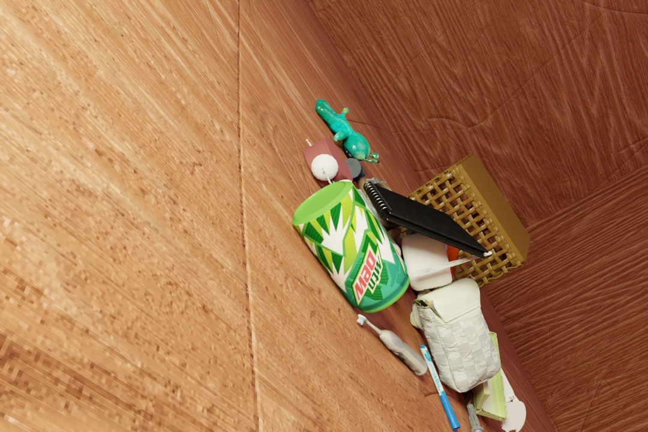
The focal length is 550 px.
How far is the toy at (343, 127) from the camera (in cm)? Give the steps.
Edges: (316, 100), (379, 162)
True size across the view ≈ 19.6 cm
Size in pixels = sqrt((379 - 316)^2 + (162 - 100)^2) = 88 px
Distance from the camera = focal length * true size / size in pixels = 550 * 19.6 / 88 = 122.5 cm
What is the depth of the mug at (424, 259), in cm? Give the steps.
Edges: (418, 233), (429, 289)
True size across the view ≈ 9.5 cm
Size in pixels = sqrt((429 - 418)^2 + (289 - 233)^2) = 57 px
Distance from the camera = focal length * true size / size in pixels = 550 * 9.5 / 57 = 91.7 cm
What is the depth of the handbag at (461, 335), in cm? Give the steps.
Edges: (438, 288), (474, 387)
True size across the view ≈ 17.7 cm
Size in pixels = sqrt((474 - 438)^2 + (387 - 288)^2) = 105 px
Distance from the camera = focal length * true size / size in pixels = 550 * 17.7 / 105 = 92.7 cm
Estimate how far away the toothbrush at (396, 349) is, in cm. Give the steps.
Edges: (359, 314), (426, 373)
True size across the view ≈ 11.5 cm
Size in pixels = sqrt((426 - 359)^2 + (373 - 314)^2) = 89 px
Distance from the camera = focal length * true size / size in pixels = 550 * 11.5 / 89 = 71.1 cm
